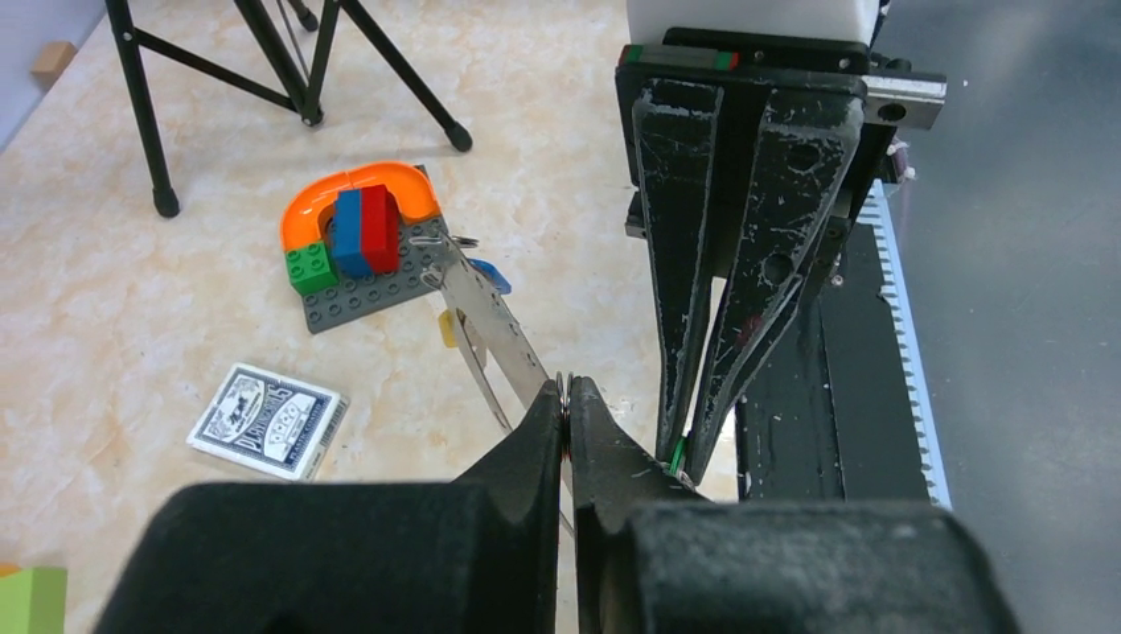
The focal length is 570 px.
1. Which one is closer to the lens, the tripod seen at (298, 99) or the playing-card box seen at (266, 425), in this image?
playing-card box
2. Could a parallel gripper set to 84 mm close around the playing-card box seen at (266, 425)?
Yes.
